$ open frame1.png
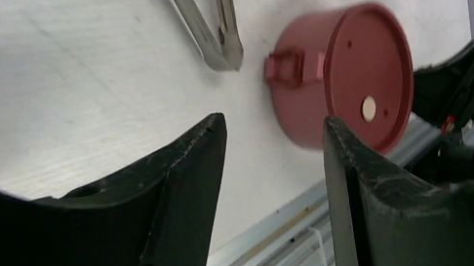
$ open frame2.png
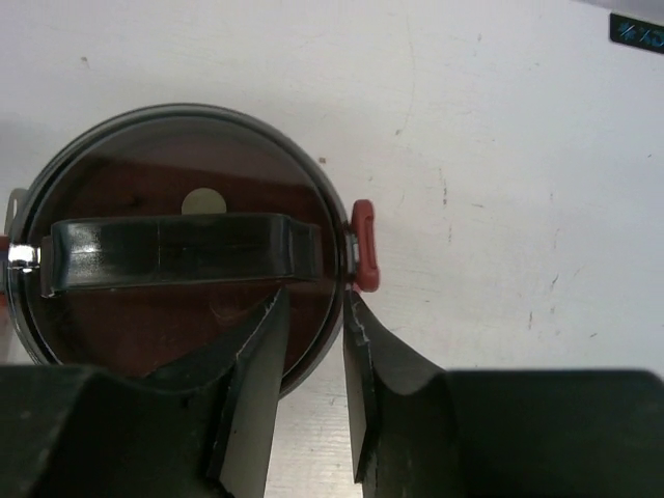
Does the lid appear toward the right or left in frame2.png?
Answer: Left.
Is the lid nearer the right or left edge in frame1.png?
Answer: Right.
